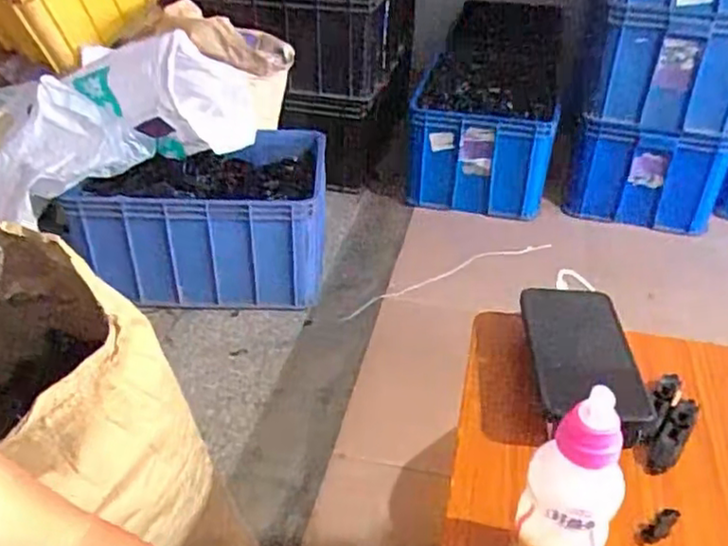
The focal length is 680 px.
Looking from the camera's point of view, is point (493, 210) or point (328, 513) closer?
point (328, 513)

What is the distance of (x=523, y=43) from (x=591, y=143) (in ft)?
1.376

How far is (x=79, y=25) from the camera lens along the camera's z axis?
1.909 m

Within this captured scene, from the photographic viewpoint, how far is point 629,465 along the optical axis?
1.693 ft

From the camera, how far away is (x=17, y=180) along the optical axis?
5.218 feet

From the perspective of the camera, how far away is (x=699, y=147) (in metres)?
1.982

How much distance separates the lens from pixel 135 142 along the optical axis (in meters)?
1.558

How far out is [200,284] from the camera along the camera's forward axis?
1732 mm

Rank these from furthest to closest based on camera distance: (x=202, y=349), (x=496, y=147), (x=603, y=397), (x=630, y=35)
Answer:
(x=496, y=147), (x=630, y=35), (x=202, y=349), (x=603, y=397)

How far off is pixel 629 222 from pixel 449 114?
0.692 metres

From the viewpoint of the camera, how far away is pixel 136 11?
212.8 cm

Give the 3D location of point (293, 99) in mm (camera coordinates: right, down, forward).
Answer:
(-244, -602, 2356)

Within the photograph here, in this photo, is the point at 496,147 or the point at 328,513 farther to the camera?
the point at 496,147

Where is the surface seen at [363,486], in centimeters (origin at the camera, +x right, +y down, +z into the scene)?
(-0.2, 38.5, 121.6)

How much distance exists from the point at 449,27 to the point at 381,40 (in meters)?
0.288

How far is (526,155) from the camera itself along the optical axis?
2.071m

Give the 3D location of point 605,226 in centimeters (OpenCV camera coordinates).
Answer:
(77.4, -14.9, 217.4)

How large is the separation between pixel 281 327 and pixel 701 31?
52.01 inches

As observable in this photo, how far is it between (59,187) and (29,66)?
0.903 metres

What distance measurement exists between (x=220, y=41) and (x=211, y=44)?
2.9 cm

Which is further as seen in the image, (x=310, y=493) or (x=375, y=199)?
(x=375, y=199)

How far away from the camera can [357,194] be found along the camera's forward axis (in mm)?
2384

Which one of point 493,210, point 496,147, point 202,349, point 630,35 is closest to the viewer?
point 202,349
